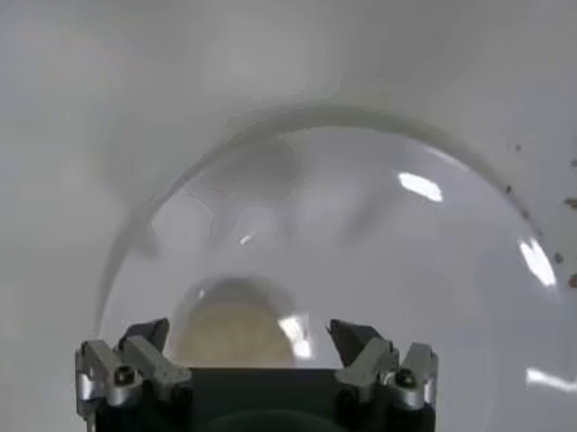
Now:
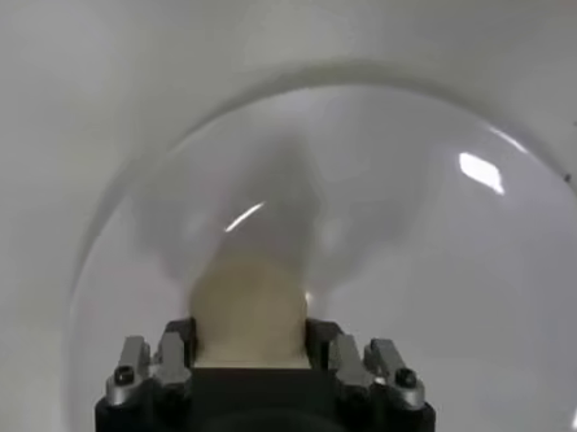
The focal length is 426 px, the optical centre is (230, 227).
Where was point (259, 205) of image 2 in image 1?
[247, 237]
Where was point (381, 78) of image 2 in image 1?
[342, 118]
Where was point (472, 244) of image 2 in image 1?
[432, 253]
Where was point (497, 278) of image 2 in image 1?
[456, 280]
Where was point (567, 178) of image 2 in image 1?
[507, 189]
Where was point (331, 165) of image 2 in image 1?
[305, 195]
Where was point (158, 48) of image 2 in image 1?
[151, 106]
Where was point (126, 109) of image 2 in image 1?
[126, 160]
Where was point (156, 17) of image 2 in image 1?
[146, 80]
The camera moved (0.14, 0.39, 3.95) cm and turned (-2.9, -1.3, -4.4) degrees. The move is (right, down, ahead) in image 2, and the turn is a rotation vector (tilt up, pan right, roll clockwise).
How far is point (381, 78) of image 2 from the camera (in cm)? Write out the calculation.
In image 1: (342, 118)
Lens distortion: small
With the camera's turn undone = (342, 118) rotated by (2.9, 1.3, 4.4) degrees = (363, 103)
Shift in y = 103 - 78 = 25 px
Pixels from centre = 103 - 227 = -124 px
Depth = (focal length * move down - pixels from centre * move ahead) / shift = (426 * 0.39 - (-124) * 3.95) / 25 = (166.14 - (-489.8)) / 25 = 655.94 / 25 = 26.2 cm
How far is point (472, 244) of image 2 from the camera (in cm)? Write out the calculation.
In image 1: (432, 253)
Lens distortion: small
With the camera's turn undone = (432, 253) rotated by (2.9, 1.3, 4.4) degrees = (442, 248)
Shift in x = 442 - 472 = -30 px
Pixels from centre = 442 - 230 = 212 px
Depth = (focal length * move right - pixels from centre * move ahead) / shift = (426 * 0.14 - 212 * 3.95) / (-30) = (59.64 - 837.4) / (-30) = -777.76 / (-30) = 25.9 cm
